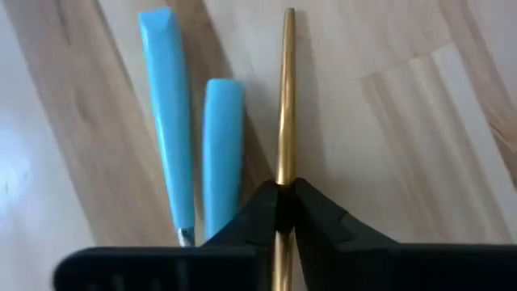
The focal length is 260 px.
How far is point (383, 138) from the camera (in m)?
0.099
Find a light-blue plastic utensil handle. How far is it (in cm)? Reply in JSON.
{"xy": [158, 23], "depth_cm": 9.3}
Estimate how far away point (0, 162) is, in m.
0.111
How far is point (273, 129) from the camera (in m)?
0.101
